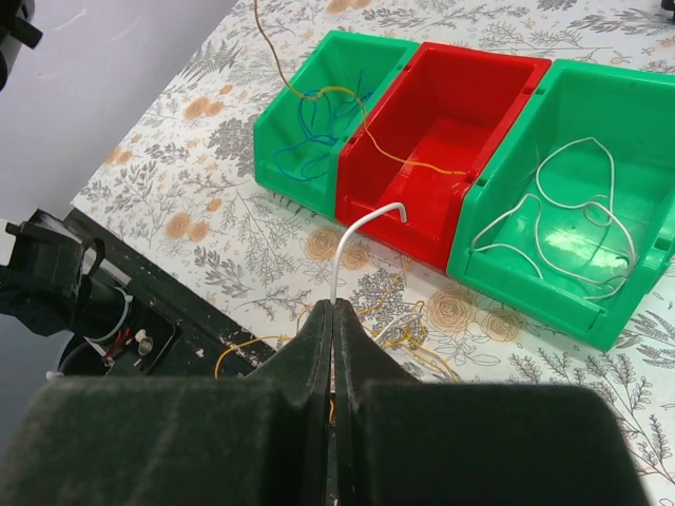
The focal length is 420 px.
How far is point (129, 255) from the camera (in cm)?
53.3
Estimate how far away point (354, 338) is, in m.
0.104
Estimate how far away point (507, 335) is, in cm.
31.4
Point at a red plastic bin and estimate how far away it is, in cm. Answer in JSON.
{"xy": [446, 113], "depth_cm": 41.5}
